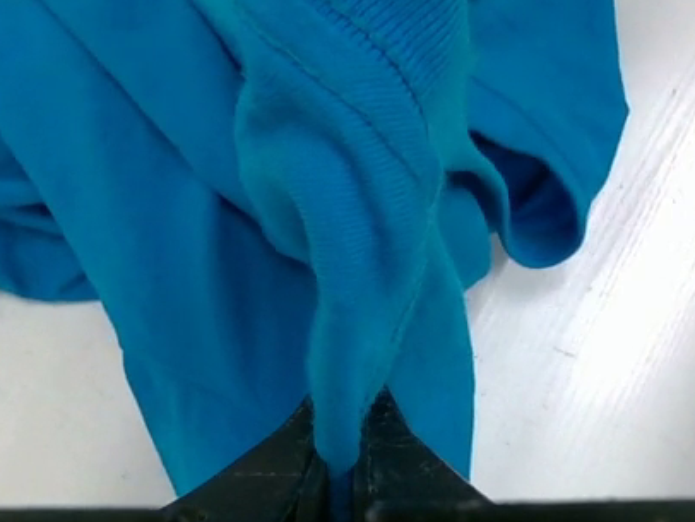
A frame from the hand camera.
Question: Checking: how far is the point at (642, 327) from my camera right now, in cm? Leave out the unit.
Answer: 29.6

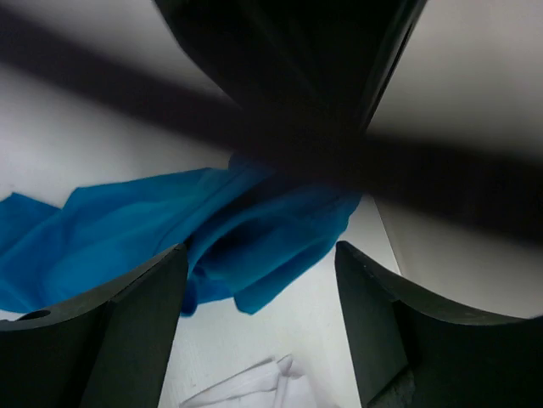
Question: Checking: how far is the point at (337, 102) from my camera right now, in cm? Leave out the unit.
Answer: 10.2

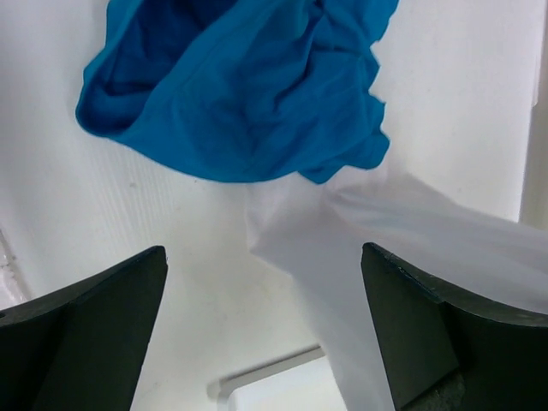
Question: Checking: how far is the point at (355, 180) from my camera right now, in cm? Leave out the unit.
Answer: 41.1

